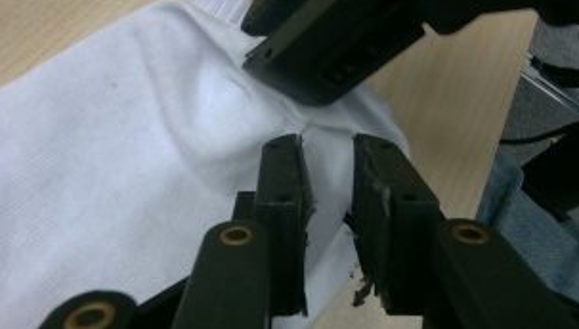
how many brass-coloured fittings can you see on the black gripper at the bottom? three
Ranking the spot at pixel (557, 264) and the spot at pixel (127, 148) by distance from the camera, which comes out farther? spot at pixel (557, 264)
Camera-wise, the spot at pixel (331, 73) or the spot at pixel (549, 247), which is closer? spot at pixel (331, 73)
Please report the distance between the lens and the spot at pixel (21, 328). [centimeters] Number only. 9.8
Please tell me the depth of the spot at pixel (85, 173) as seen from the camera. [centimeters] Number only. 11.3
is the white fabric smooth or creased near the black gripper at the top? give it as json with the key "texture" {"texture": "creased"}
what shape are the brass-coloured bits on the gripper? round, like rings
